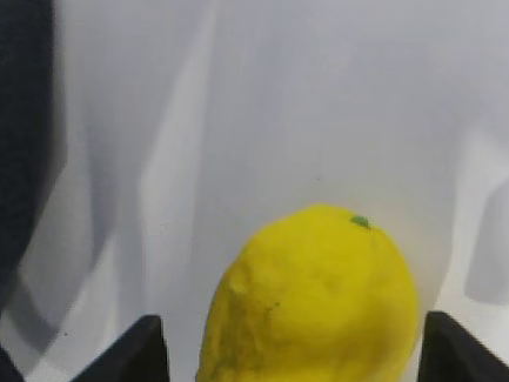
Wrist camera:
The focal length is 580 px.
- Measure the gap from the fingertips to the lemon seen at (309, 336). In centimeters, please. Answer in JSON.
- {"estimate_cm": 0.6}
